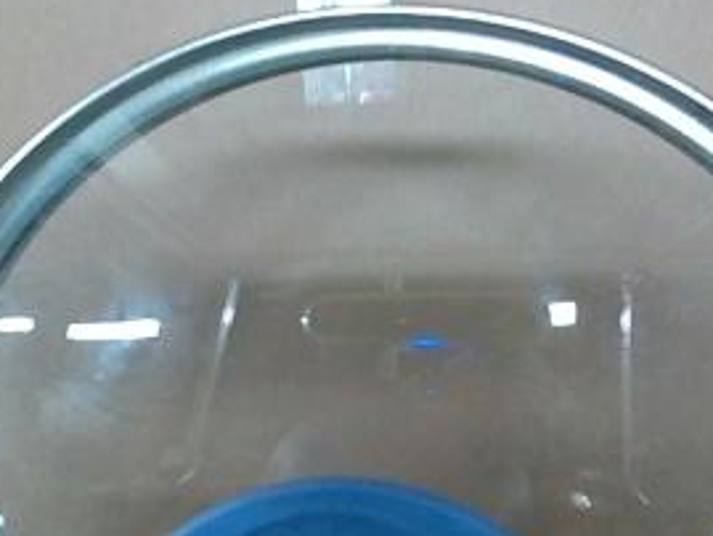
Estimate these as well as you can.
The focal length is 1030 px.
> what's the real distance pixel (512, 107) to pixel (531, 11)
2.8 cm.
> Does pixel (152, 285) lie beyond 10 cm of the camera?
Yes.
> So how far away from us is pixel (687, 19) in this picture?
25.7 cm.
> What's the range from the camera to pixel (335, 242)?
25.9 cm.
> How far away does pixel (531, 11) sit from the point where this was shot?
26.0 cm.
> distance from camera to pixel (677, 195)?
24.9 cm.
